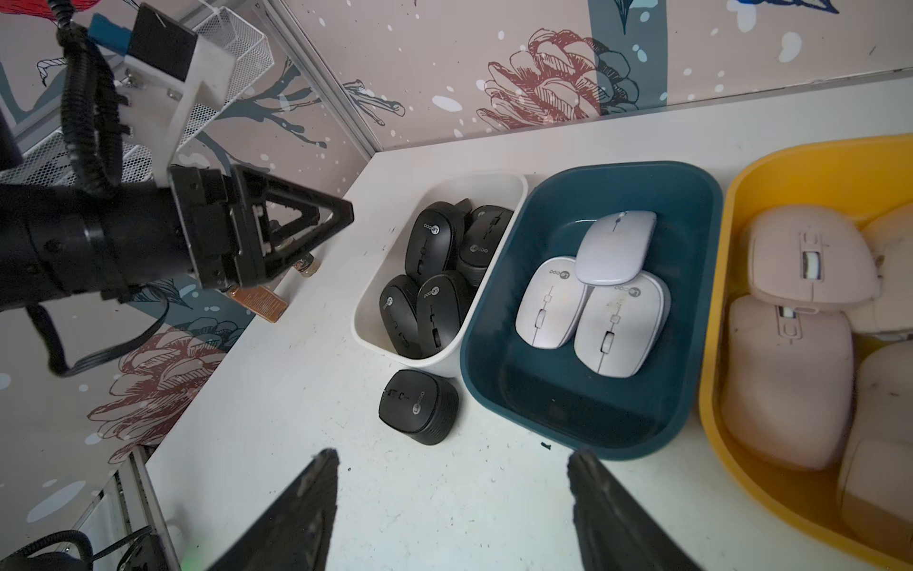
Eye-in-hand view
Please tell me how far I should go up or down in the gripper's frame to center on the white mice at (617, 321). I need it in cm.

The up/down move of the end effector in its own frame that lines it up with the white mice at (617, 321) is 5.8 cm down.

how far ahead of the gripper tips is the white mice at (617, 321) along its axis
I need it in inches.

That'd be 6.4 in.

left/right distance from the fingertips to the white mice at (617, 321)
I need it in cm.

Roughly 13.3 cm to the right for the white mice at (617, 321).

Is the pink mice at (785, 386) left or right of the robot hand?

Right, that's it.

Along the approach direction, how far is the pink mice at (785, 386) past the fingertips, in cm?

Still 8.6 cm.

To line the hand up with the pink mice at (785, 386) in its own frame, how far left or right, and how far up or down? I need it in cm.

In the gripper's frame, pointing the fingers straight at the pink mice at (785, 386) calls for a shift of 19.9 cm to the right and 5.1 cm down.

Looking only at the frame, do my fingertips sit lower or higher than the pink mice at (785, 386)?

The fingertips are lower in the frame.

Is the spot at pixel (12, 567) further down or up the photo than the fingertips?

In the photo, the spot at pixel (12, 567) appears further down.

